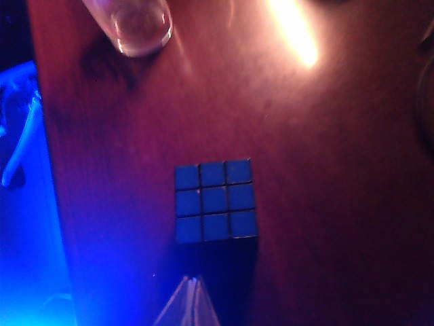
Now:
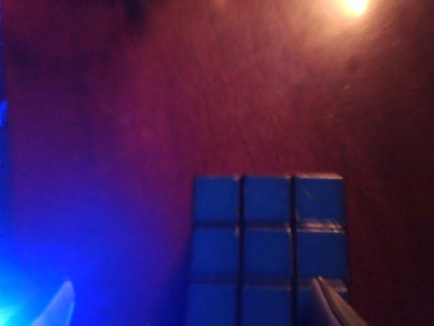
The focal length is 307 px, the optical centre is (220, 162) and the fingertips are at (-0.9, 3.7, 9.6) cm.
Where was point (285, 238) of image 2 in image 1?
[222, 191]
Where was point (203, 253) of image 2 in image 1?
[182, 204]
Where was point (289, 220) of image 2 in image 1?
[224, 182]
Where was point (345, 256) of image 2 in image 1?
[252, 195]
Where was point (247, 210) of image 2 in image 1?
[202, 180]
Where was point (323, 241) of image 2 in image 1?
[241, 189]
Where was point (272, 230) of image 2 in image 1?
[216, 188]
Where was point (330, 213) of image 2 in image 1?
[243, 176]
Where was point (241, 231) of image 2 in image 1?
[200, 190]
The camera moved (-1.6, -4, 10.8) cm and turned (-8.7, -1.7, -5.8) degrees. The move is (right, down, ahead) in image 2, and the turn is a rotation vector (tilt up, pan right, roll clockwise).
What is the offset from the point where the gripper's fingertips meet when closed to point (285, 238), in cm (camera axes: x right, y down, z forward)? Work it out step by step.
Same point in image 1: (222, 191)
Lens distortion: small
With the camera's turn undone = (222, 191) rotated by (8.7, 1.7, 5.8) degrees = (231, 145)
Shift in y = 145 - 238 = -93 px
Pixels from centre = 145 - 162 = -17 px
Depth = (focal length * move down - pixels from centre * move ahead) / shift = (307 * (-4) - (-17) * 10.8) / (-93) = (-1228 - (-183.6)) / (-93) = -1044.4 / (-93) = 11.2 cm
Right of the camera = (x - centre x) * depth / focal length = (285 - 220) * 11.2 / 307 = 2.4 cm
Down from the camera = (y - centre y) * depth / focal length = (238 - 162) * 11.2 / 307 = 2.8 cm
From the fingertips = (right, down, depth) - fingertips = (2.4, 2.8, 11.2) - (-0.9, 3.7, 9.6) = (3.3, -0.9, 1.6) cm
Is that point where the fingertips would close? no
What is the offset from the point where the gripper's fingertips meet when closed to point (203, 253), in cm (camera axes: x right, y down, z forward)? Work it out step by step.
Same point in image 1: (182, 204)
Lens distortion: small
With the camera's turn undone = (182, 204) rotated by (8.7, 1.7, 5.8) degrees = (190, 154)
Shift in y = 154 - 253 = -99 px
Pixels from centre = 154 - 162 = -8 px
Depth = (focal length * move down - pixels from centre * move ahead) / shift = (307 * (-4) - (-8) * 10.8) / (-99) = (-1228 - (-86.4)) / (-99) = -1141.6 / (-99) = 11.5 cm
Right of the camera = (x - centre x) * depth / focal length = (203 - 220) * 11.5 / 307 = -0.6 cm
Down from the camera = (y - centre y) * depth / focal length = (253 - 162) * 11.5 / 307 = 3.4 cm
From the fingertips = (right, down, depth) - fingertips = (-0.6, 3.4, 11.5) - (-0.9, 3.7, 9.6) = (0.3, -0.3, 1.9) cm
Is that point where the fingertips would close? no
